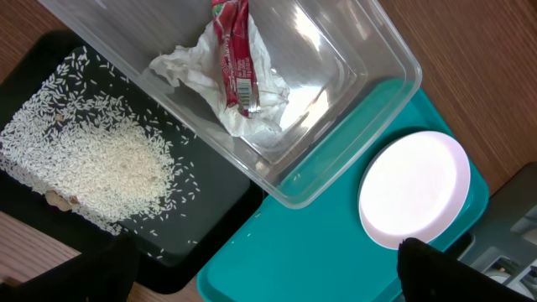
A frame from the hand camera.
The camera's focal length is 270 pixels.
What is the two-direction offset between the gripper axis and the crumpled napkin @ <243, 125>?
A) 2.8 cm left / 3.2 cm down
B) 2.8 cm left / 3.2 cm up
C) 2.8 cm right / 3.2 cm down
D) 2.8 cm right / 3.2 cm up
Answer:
A
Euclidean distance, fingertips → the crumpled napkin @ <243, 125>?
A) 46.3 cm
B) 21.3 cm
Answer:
B
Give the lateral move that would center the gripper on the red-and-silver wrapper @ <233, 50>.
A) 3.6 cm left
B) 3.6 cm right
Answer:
A
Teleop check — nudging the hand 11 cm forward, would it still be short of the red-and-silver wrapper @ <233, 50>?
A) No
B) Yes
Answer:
B
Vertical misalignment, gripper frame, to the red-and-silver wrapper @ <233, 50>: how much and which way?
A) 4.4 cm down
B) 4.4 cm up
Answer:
B
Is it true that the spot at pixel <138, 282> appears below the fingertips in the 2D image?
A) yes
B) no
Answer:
A
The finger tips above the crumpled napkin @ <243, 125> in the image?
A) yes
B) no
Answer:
B
